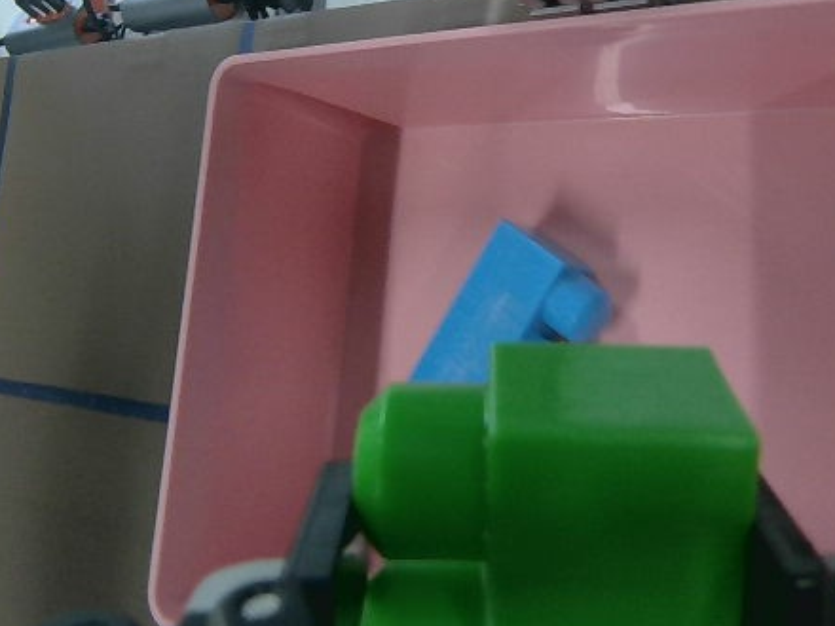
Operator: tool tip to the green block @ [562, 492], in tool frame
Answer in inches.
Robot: Right by 0.0 inches, up by 0.9 inches, back by 1.7 inches
